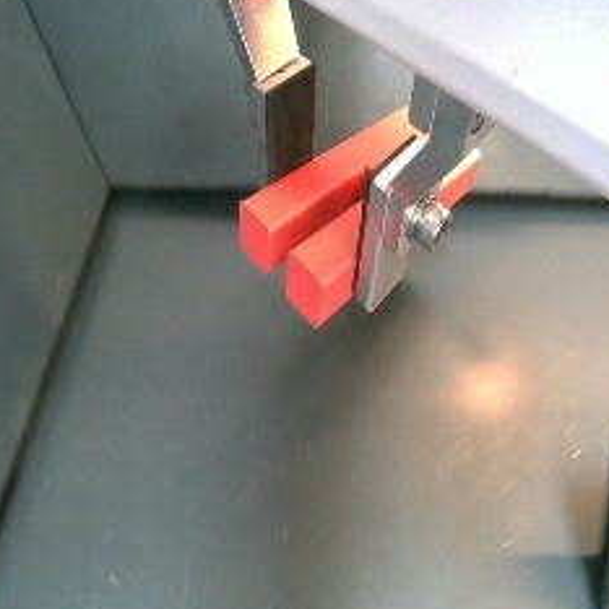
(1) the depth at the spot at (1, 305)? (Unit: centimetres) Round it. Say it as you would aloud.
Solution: sixteen centimetres
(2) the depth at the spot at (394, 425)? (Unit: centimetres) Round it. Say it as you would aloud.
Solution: sixteen centimetres
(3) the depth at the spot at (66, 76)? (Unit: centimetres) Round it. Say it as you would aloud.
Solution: twenty-one centimetres
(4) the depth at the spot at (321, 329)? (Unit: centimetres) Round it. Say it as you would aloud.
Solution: nineteen centimetres
